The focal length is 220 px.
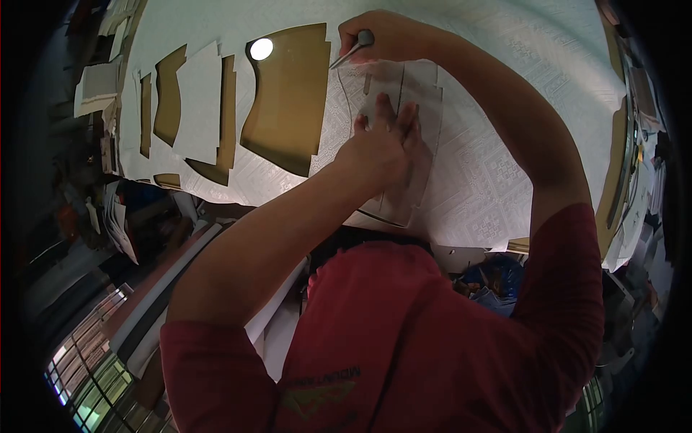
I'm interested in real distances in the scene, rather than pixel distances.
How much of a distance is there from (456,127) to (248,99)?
0.37m

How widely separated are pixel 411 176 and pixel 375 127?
0.350 feet

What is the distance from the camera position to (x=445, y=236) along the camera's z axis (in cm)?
37.2

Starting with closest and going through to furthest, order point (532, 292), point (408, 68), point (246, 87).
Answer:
point (532, 292), point (408, 68), point (246, 87)

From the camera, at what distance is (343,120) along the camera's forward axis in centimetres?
33.9

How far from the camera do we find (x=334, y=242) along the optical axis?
1.777 feet

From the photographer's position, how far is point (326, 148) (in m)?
0.36

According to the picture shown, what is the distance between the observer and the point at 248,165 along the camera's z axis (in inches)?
15.93

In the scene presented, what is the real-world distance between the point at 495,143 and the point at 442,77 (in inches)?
5.52

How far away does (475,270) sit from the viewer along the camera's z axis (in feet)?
4.24

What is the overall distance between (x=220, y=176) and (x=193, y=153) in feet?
0.35

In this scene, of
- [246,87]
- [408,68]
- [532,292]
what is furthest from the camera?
[246,87]

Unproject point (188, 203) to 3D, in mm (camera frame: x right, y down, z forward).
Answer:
(-1451, -73, 1713)

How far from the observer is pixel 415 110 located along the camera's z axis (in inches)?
11.80

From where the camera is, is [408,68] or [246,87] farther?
[246,87]

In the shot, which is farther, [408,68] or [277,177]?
[277,177]

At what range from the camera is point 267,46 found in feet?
4.93

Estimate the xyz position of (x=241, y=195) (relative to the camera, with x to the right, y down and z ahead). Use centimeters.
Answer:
(-21.5, -3.3, 43.7)

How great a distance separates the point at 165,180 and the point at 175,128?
170 millimetres

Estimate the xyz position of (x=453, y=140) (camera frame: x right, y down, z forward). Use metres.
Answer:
(0.178, -0.113, 0.311)

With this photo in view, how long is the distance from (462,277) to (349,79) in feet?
4.86

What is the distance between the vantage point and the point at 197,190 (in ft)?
1.52
